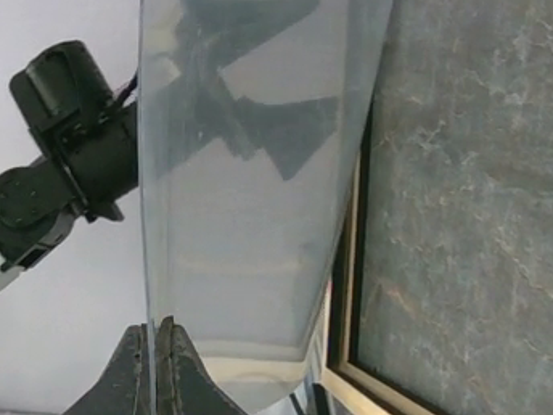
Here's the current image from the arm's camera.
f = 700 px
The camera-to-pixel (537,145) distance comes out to 25.9 cm.
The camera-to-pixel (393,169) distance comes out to 43.7 cm.
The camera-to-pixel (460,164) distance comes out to 32.7 cm.
